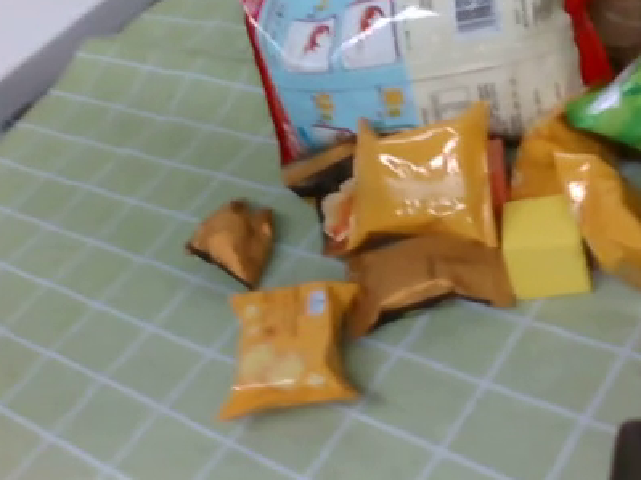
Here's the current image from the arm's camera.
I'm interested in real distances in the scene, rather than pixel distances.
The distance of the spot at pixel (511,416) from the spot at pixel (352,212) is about fourteen centimetres.
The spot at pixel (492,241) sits forty-six centimetres from the camera.
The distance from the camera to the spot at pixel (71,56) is eighty-three centimetres.
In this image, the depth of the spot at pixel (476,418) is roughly forty-three centimetres.
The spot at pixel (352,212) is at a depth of fifty-one centimetres.
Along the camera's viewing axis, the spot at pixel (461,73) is fifty centimetres out.
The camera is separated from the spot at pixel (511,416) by forty-three centimetres.
